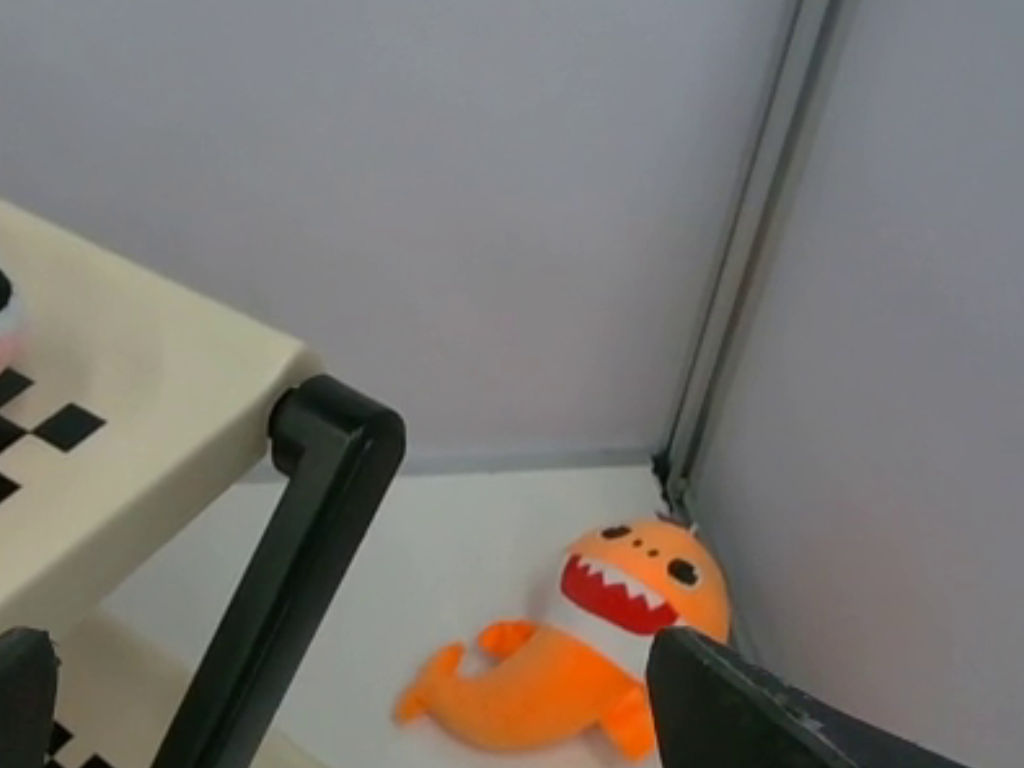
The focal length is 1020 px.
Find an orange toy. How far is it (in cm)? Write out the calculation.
Position in the image: (567, 671)
Endpoints: (486, 749), (714, 567)
Span in the image = √((714 - 486)² + (749 - 567)²) = 292 px
True span ≈ 18.5 cm
Distance = focal length × true span / span in the image = 1020 × 18.5 / 292 = 64.6 cm
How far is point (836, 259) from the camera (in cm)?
62.2
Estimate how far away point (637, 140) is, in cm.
66.4
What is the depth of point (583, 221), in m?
0.705
